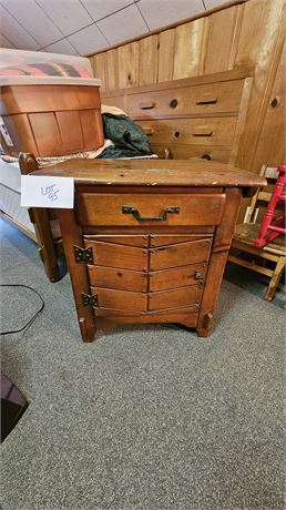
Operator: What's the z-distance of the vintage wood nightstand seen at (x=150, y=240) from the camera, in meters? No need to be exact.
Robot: Looks like 0.71 m.
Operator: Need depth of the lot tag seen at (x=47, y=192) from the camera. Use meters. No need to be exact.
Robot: Maybe 0.60 m.
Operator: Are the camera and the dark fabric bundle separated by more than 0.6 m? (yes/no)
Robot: Yes
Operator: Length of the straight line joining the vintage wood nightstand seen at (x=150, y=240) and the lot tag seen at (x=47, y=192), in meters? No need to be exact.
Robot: Somewhere around 0.29 m.
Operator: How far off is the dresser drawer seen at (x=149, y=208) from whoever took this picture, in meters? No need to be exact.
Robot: It's roughly 0.65 m from the lens.
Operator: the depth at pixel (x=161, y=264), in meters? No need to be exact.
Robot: 0.76 m, roughly.
